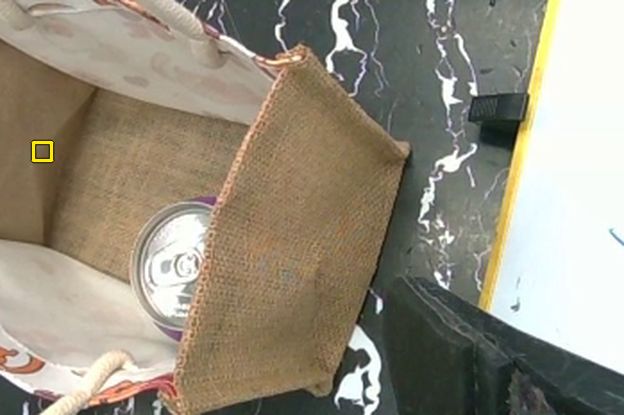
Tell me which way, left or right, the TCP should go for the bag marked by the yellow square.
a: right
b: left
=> b
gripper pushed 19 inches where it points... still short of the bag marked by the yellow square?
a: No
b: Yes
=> a
